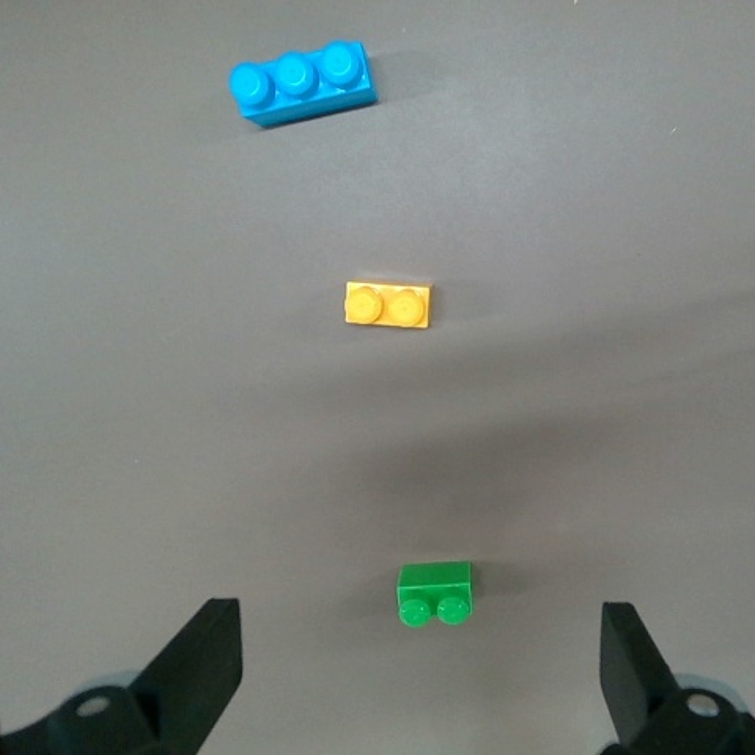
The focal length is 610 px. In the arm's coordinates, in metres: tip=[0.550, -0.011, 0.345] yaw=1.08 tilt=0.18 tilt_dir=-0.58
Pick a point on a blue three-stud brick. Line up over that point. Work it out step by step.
Blue three-stud brick: at (302, 87)
Going straight down, the gripper lands at: (456, 349)
Gap right in the picture ≈ -0.099 m
Gap up in the picture ≈ 0.192 m
Picture right, in the arm's axes = (cos(yaw), sin(yaw)) = (cos(1.08), sin(1.08)) = (0.471, 0.882)
Picture up, in the arm's axes = (-sin(yaw), cos(yaw)) = (-0.882, 0.471)
Move = gap right × picture right + gap up × picture up = -0.099 × (0.471, 0.882) + 0.192 × (-0.882, 0.471) = (-0.216, 0.003) m
Goal = tip + move = (0.550, -0.011) + (-0.216, 0.003) = (0.334, -0.008) m
Distance to move = √((-0.216)² + 0.003²) = 0.216 m
Lined up before the move (within 0.02 m)? 0.216 ≥ 0.02, so no
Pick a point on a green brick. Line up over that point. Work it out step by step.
Green brick: at (434, 595)
Going straight down, the gripper lands at: (456, 349)
Gap right in the picture ≈ -0.021 m
Gap up in the picture ≈ -0.203 m
Picture right, in the arm's axes = (cos(yaw), sin(yaw)) = (cos(1.08), sin(1.08)) = (0.471, 0.882)
Picture up, in the arm's axes = (-sin(yaw), cos(yaw)) = (-0.882, 0.471)
Move = gap right × picture right + gap up × picture up = -0.021 × (0.471, 0.882) + (-0.203) × (-0.882, 0.471) = (0.169, -0.114) m
Goal = tip + move = (0.550, -0.011) + (0.169, -0.114) = (0.719, -0.125) m
Distance to move = √(0.169² + (-0.114)²) = 0.204 m
Lined up before the move (within 0.02 m)? 0.204 ≥ 0.02, so no
